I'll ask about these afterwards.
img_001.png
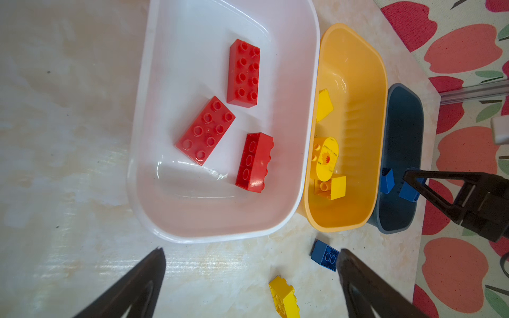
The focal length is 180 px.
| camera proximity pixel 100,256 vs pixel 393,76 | pixel 100,256 |
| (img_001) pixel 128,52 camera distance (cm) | 16.7 |
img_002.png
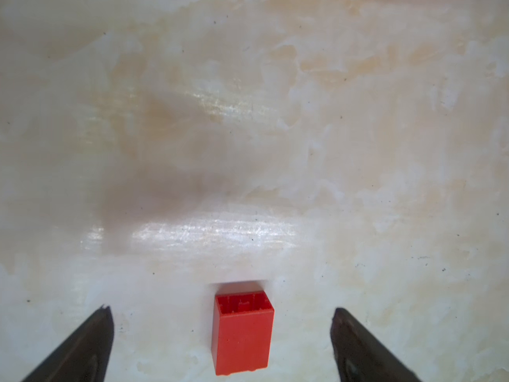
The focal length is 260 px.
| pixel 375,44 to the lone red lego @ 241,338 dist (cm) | 16.8 |
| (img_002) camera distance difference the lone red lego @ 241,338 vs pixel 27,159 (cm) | 4.9 |
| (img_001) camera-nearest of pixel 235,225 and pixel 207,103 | pixel 235,225 |
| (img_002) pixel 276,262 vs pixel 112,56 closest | pixel 112,56 |
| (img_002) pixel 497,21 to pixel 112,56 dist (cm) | 21.6 |
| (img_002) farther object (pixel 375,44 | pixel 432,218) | pixel 432,218 |
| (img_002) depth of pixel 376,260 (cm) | 19.2 |
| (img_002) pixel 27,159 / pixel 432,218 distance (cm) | 24.2 |
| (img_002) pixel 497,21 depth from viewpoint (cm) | 16.7 |
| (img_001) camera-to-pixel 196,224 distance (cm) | 15.7 |
